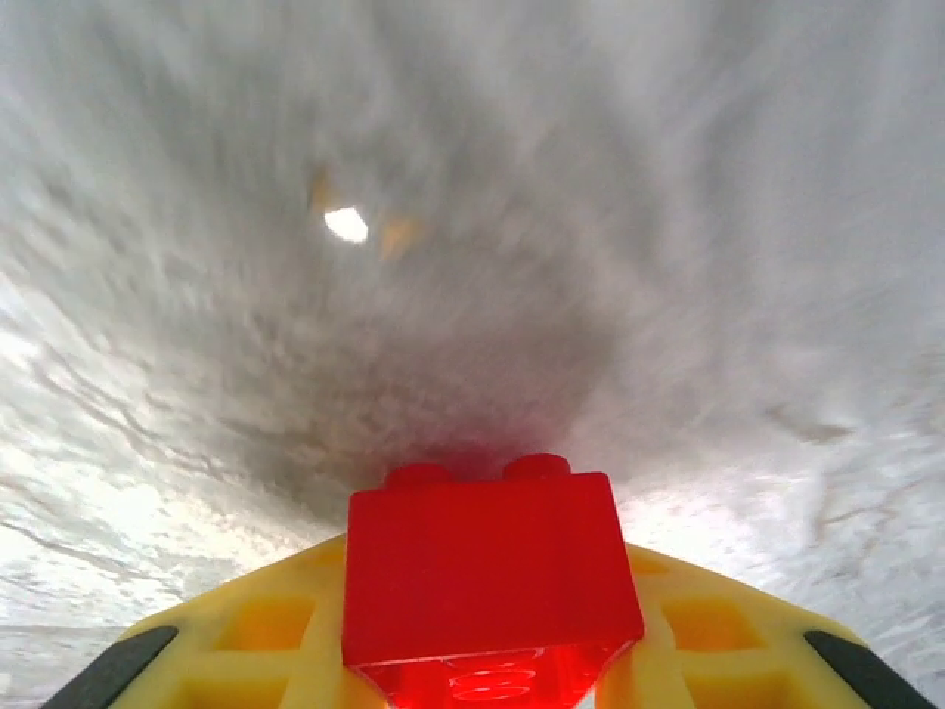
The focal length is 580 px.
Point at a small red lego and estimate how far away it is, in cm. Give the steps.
Position in the image: (490, 591)
Opposite edges: (346, 581), (632, 581)
Size in the image = 632 - 346 = 286 px
Physical size: about 3.1 cm
Distance = focal length * physical size / size in the image = 580 * 3.1 / 286 = 6.3 cm
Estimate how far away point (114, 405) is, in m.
0.065
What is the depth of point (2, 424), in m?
0.064
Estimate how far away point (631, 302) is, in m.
0.065
